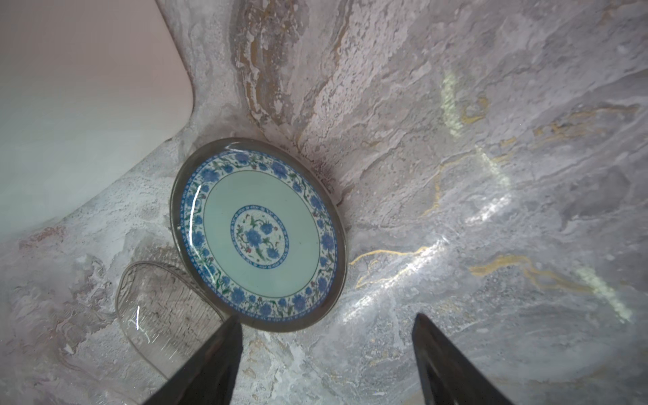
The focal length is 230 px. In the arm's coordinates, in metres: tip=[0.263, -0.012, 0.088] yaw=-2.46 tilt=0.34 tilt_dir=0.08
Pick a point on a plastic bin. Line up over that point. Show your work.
Plastic bin: pixel (88, 105)
Going straight down, the gripper lands at: (355, 242)
Error right in the image ≈ -0.241 m
Error up in the image ≈ 0.093 m
Image right, in the arm's axes = (cos(yaw), sin(yaw)) = (cos(-2.46), sin(-2.46)) = (-0.777, -0.630)
Image up, in the arm's axes = (-sin(yaw), cos(yaw)) = (0.630, -0.777)
Move = error right × image right + error up × image up = -0.241 × (-0.777, -0.630) + 0.093 × (0.630, -0.777) = (0.246, 0.080) m
Target = tip + move = (0.263, -0.012) + (0.246, 0.080) = (0.509, 0.068) m
Distance to move = √(0.246² + 0.080²) = 0.259 m
Lined up before the move (within 0.02 m)? 0.259 ≥ 0.02, so no
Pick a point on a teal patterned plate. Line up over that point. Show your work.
Teal patterned plate: pixel (259, 235)
Going straight down, the gripper lands at: (355, 242)
Error right in the image ≈ -0.079 m
Error up in the image ≈ -0.004 m
Image right, in the arm's axes = (cos(yaw), sin(yaw)) = (cos(-2.46), sin(-2.46)) = (-0.777, -0.630)
Image up, in the arm's axes = (-sin(yaw), cos(yaw)) = (0.630, -0.777)
Move = error right × image right + error up × image up = -0.079 × (-0.777, -0.630) + (-0.004) × (0.630, -0.777) = (0.059, 0.053) m
Target = tip + move = (0.263, -0.012) + (0.059, 0.053) = (0.322, 0.041) m
Distance to move = √(0.059² + 0.053²) = 0.079 m
Lined up before the move (within 0.02 m)? 0.079 ≥ 0.02, so no
